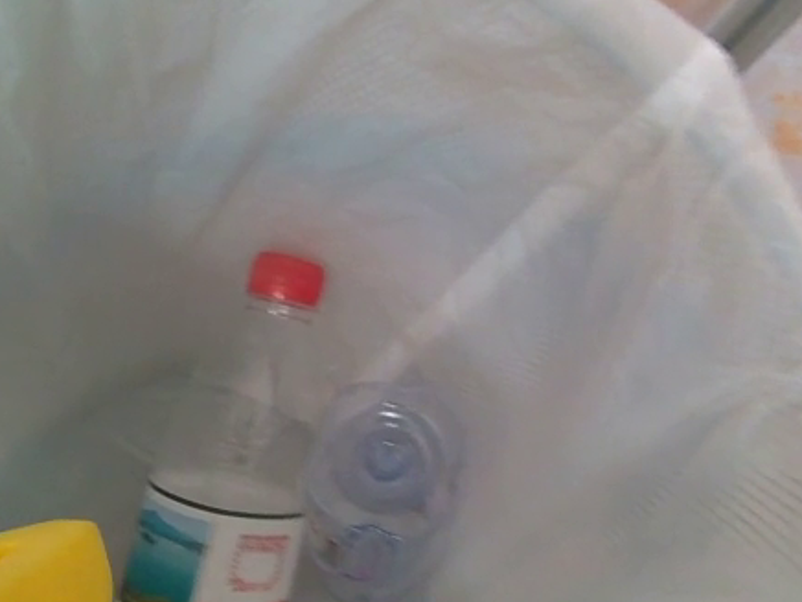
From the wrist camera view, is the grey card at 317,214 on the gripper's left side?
No grey card visible.

